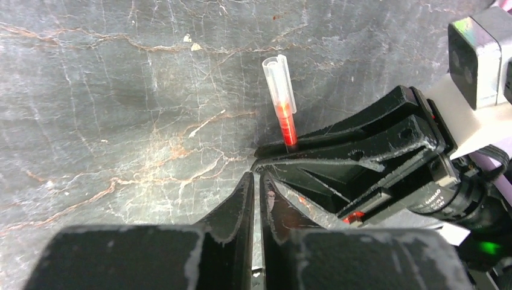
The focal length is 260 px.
Operator: More than 1 inch wide: is that true of the red pen? Answer yes or no.
Robot: No
